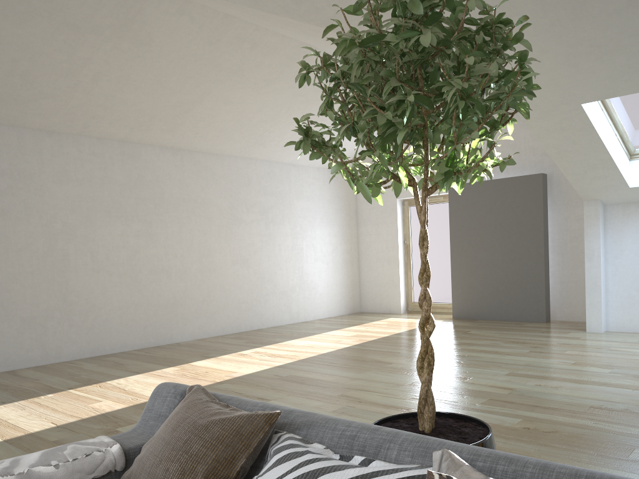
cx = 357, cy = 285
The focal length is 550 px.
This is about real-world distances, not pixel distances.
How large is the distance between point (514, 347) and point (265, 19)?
438cm

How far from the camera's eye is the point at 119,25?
5404mm

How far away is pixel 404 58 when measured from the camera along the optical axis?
5.05ft

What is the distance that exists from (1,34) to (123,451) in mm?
4970

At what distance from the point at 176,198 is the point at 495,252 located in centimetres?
491

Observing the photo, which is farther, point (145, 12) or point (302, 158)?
point (302, 158)

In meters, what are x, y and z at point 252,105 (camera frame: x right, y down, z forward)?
(-1.43, -2.43, 7.49)

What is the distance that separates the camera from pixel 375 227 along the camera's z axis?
10.7 metres

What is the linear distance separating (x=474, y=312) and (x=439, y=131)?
759cm

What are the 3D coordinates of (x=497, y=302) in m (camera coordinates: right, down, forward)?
(2.22, 0.28, 8.84)

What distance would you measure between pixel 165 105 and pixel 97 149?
1.07 m

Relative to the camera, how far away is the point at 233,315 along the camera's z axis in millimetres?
8662

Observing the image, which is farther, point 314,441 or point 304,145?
point 304,145

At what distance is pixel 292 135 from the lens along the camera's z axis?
8662 mm

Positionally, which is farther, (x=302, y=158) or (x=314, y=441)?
(x=302, y=158)

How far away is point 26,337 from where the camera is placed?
21.0ft

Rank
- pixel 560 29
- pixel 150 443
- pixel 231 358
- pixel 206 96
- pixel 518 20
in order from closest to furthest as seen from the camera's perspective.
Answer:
pixel 150 443
pixel 518 20
pixel 560 29
pixel 231 358
pixel 206 96

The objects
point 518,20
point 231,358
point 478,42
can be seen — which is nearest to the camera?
point 478,42

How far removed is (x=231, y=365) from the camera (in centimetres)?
601

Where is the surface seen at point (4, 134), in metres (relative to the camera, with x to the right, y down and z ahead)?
(-3.97, -1.70, 6.23)

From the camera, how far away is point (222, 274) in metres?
8.51

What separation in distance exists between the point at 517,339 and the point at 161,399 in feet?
18.4

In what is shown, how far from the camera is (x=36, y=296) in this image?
649 cm
